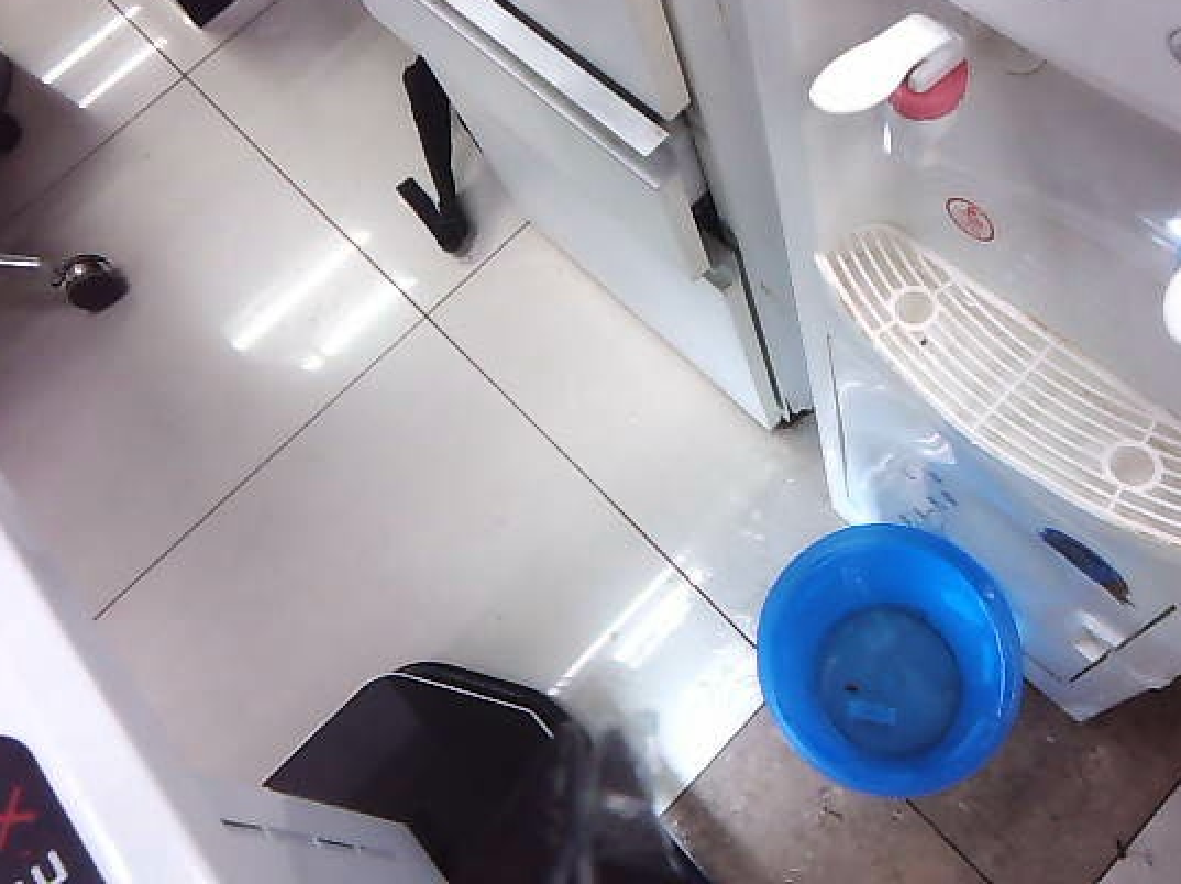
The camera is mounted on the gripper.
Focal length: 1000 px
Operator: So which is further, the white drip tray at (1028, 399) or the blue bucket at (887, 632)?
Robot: the blue bucket
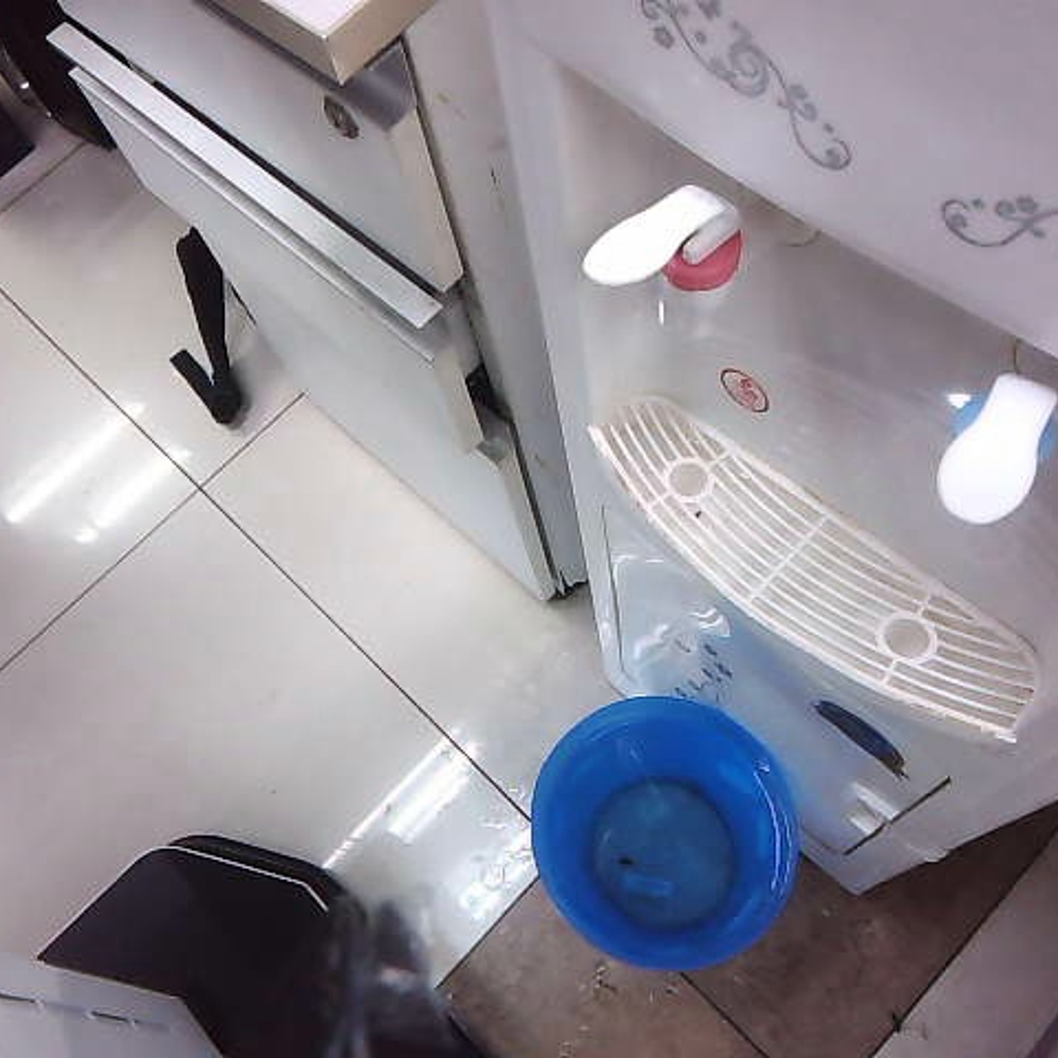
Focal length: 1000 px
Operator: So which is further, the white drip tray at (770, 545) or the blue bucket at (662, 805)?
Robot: the blue bucket
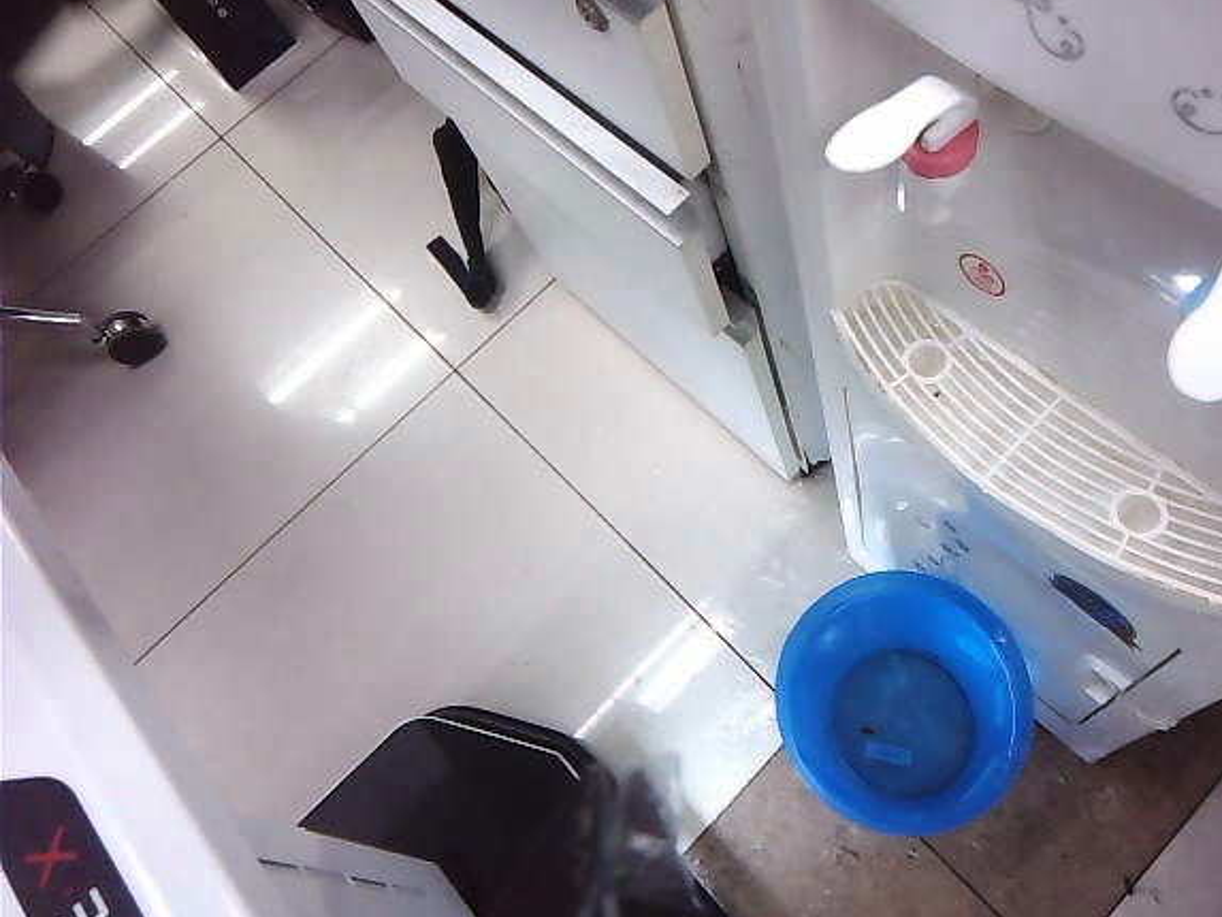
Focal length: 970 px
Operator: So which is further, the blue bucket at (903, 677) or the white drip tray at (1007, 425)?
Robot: the blue bucket
